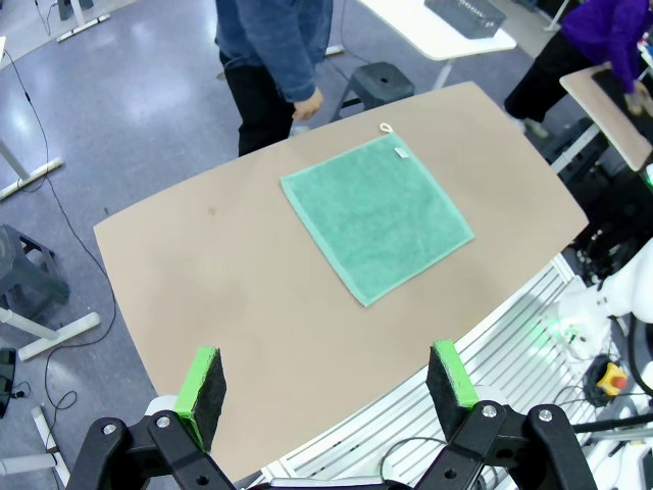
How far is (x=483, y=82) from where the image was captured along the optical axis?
246.8 cm

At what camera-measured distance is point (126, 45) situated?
218.0 cm

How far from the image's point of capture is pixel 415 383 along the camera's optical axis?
2.682 feet

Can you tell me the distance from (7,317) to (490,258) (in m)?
1.589

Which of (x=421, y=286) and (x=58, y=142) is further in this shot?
(x=58, y=142)

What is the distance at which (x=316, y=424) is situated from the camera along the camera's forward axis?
0.622 meters

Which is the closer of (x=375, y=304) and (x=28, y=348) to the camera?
(x=375, y=304)

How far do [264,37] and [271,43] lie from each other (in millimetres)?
22

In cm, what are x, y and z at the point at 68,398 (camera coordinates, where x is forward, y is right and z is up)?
(128.5, -114.5, -65.3)

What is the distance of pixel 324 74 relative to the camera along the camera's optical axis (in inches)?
87.52

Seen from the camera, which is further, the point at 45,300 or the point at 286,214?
the point at 45,300

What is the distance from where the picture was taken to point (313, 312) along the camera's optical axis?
2.320ft

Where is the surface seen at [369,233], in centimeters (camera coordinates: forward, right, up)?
(79.4, 9.7, 4.2)

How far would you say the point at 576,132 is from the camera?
6.440 feet

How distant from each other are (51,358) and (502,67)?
3.686m

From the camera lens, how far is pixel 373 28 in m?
2.535

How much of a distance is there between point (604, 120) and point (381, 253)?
154.0 centimetres

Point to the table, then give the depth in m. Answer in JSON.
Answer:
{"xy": [204, 271], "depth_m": 0.708}
